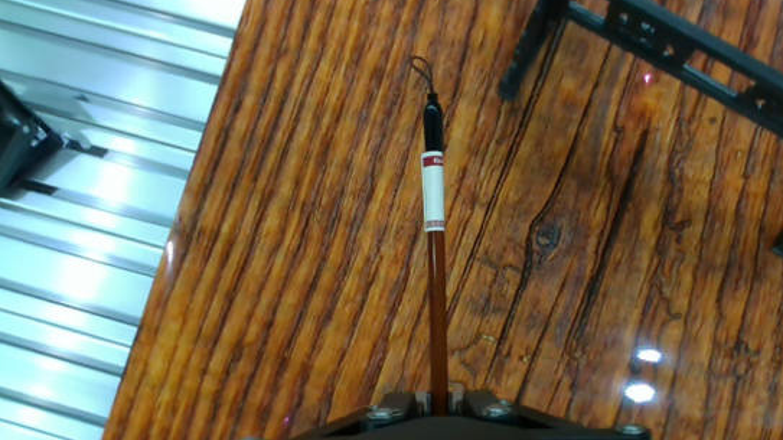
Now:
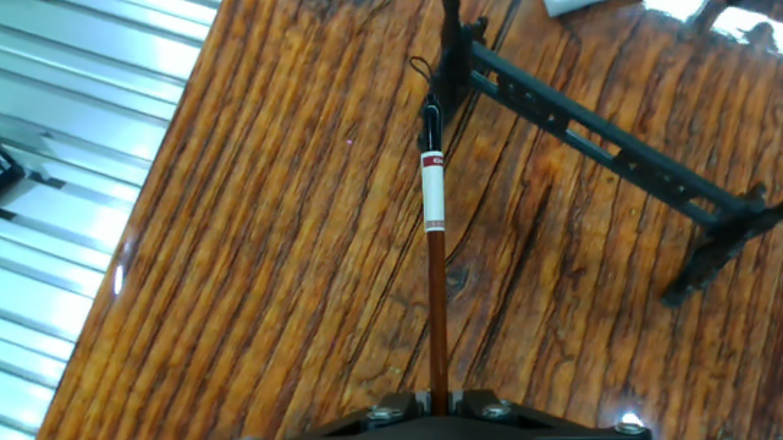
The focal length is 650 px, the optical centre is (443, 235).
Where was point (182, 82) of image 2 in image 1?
[229, 32]
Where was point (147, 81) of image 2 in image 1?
[191, 32]
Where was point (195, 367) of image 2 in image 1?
[273, 344]
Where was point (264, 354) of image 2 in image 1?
[347, 327]
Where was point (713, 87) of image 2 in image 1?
out of view
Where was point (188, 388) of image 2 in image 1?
[267, 367]
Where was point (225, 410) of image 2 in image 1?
[310, 388]
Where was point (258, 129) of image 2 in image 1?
[320, 81]
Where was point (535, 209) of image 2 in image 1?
[631, 157]
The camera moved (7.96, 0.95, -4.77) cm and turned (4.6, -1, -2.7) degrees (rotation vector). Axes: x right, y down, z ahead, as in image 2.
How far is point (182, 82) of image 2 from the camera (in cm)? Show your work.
In image 1: (229, 32)
Lens distortion: small
Corrected for the turn = (229, 32) rotated by (-4.6, 1, 2.7) degrees = (254, 80)
Disparity in x = 254 − 182 = 72 px
Pixels from centre = 254 − 443 = -189 px
Depth = (focal length × move right − pixels from centre × move ahead) ÷ disparity = (650 × 7.96 − (-189) × (-4.77)) ÷ 72 = (5174 − 901.53) ÷ 72 = 4272.47 ÷ 72 = 59.3 cm
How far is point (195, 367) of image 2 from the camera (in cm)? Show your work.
In image 1: (273, 344)
Lens distortion: small
Corrected for the turn = (273, 344) rotated by (-4.6, 1, 2.7) degrees = (276, 390)
Disparity in x = 276 − 195 = 81 px
Pixels from centre = 276 − 443 = -167 px
Depth = (focal length × move right − pixels from centre × move ahead) ÷ disparity = (650 × 7.96 − (-167) × (-4.77)) ÷ 81 = (5174 − 796.59) ÷ 81 = 4377.41 ÷ 81 = 54.0 cm
